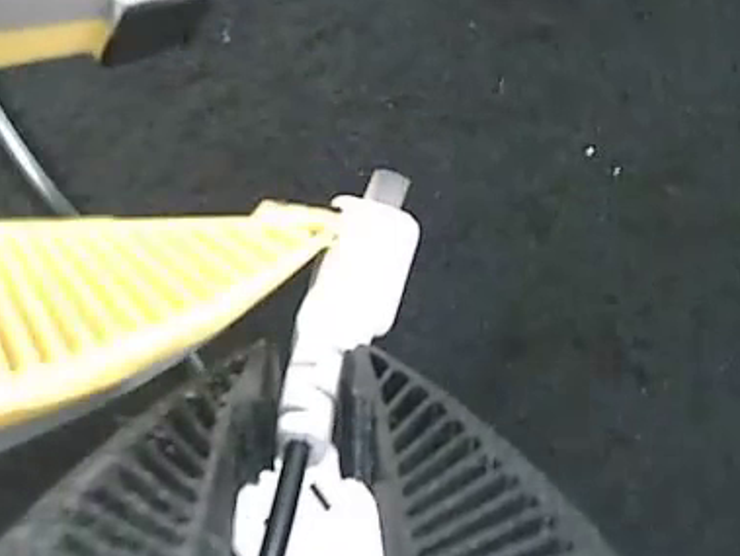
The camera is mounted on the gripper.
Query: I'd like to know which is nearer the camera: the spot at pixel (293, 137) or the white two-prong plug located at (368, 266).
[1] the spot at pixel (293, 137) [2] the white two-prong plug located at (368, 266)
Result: [2] the white two-prong plug located at (368, 266)
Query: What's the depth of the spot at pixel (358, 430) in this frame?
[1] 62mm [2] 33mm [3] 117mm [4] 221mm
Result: [3] 117mm
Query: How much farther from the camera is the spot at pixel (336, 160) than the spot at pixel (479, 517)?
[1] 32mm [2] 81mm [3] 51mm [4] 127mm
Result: [4] 127mm
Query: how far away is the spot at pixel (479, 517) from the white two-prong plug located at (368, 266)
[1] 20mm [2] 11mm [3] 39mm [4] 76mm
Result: [3] 39mm
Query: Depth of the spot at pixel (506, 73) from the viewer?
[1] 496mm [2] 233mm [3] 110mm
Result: [2] 233mm
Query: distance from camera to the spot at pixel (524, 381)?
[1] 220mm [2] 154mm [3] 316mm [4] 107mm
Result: [1] 220mm
